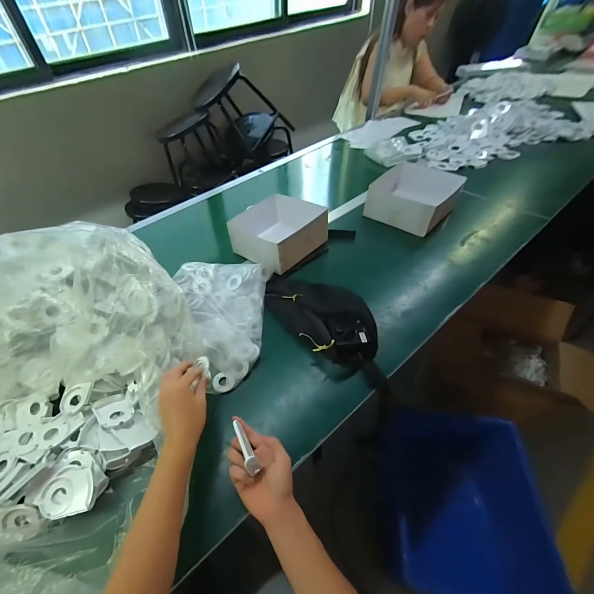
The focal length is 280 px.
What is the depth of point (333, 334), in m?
0.595
